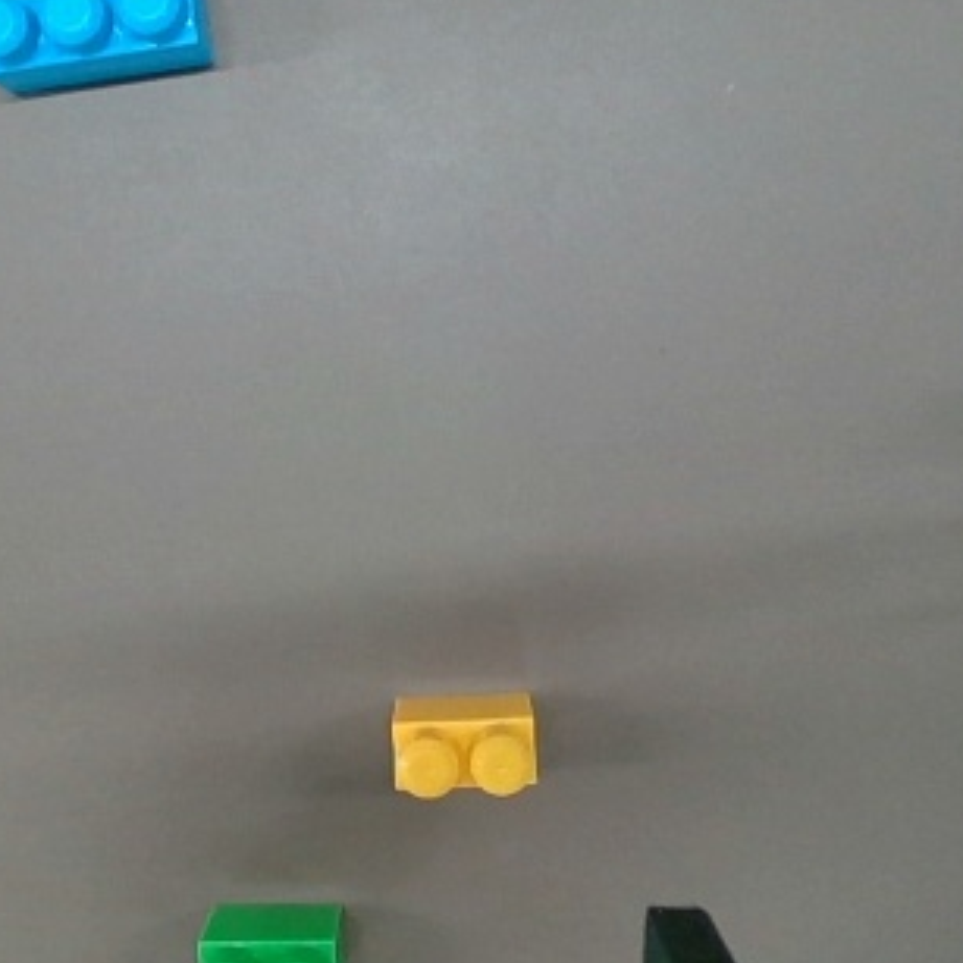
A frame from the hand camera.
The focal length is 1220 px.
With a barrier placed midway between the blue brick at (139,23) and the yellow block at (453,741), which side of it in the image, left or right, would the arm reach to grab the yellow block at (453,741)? right
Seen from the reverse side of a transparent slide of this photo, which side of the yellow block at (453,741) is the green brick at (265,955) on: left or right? right
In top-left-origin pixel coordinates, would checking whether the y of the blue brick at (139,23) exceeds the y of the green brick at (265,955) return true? no
